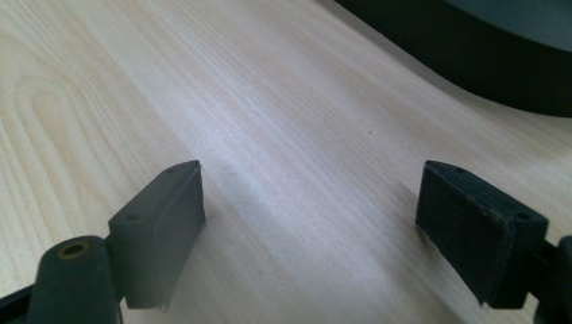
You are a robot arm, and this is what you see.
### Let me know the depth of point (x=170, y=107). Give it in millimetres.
approx. 127 mm

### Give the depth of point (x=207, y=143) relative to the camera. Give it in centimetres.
approx. 11.8 cm

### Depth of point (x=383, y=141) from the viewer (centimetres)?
approx. 11.8 cm

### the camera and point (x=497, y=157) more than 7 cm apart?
yes

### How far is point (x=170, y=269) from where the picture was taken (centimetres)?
approx. 6.9 cm

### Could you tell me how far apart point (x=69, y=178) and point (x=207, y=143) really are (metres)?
approx. 0.054 m

